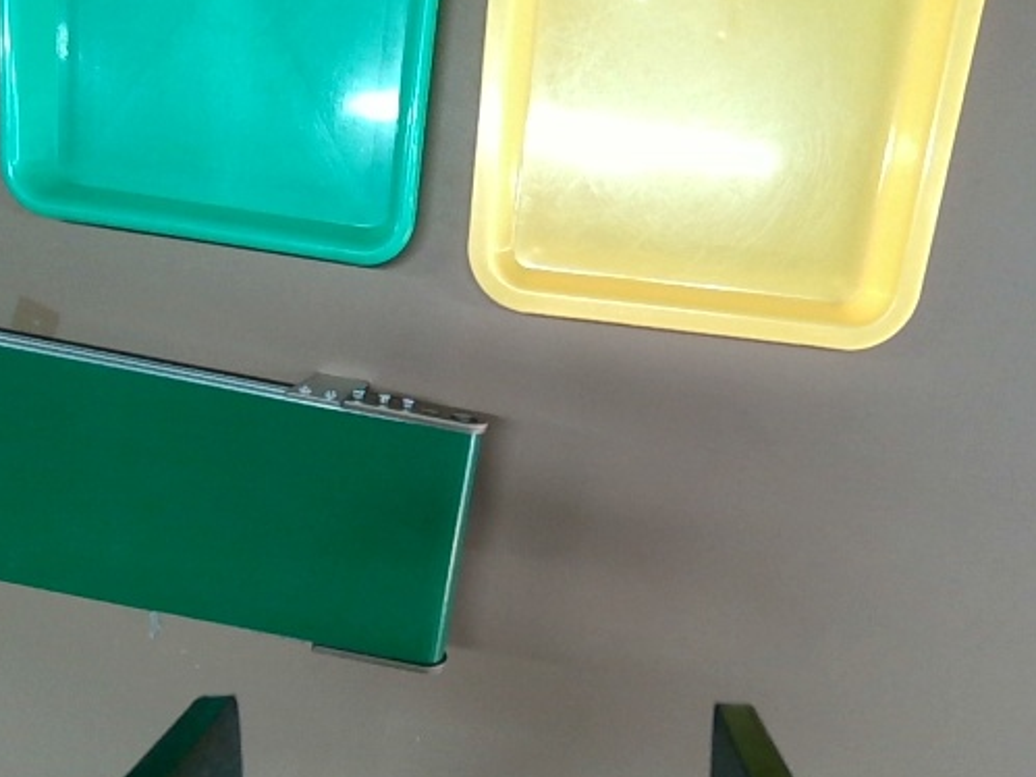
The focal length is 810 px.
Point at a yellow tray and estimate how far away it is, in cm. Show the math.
Position in the image: (723, 104)
Edge pixels: (483, 102), (951, 140)
Size in the image = √((951 - 483)² + (140 - 102)²) = 470 px
Actual size ≈ 26.3 cm
Depth = focal length × actual size / size in the image = 810 × 26.3 / 470 = 45.3 cm
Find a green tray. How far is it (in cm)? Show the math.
Position in the image: (221, 84)
Edge pixels: (1, 96), (426, 96)
Size in the image = 426 - 1 = 425 px
Actual size ≈ 25.4 cm
Depth = focal length × actual size / size in the image = 810 × 25.4 / 425 = 48.4 cm
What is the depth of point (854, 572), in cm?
53.7
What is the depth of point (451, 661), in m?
0.570
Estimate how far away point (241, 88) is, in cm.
48.2
